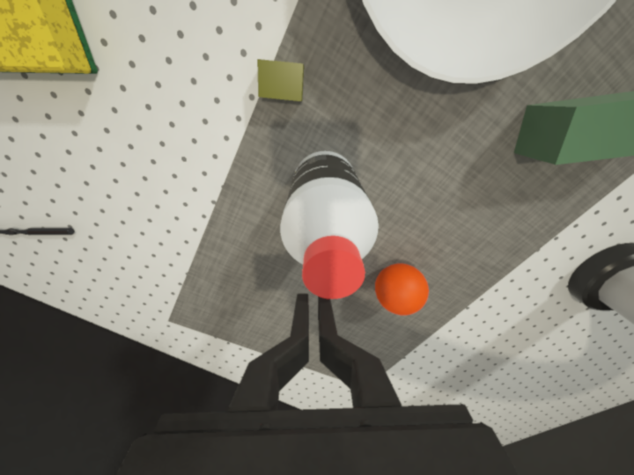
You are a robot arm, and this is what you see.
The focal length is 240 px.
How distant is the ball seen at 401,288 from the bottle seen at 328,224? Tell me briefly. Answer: Somewhere around 155 millimeters.
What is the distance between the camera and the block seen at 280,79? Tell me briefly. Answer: Roughly 181 millimeters from the viewpoint.
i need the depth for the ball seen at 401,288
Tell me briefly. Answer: It's about 245 millimeters away.
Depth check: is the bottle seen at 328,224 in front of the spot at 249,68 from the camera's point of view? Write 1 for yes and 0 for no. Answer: 1
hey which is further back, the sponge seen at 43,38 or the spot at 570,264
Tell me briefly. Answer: The spot at 570,264 lies farther out.
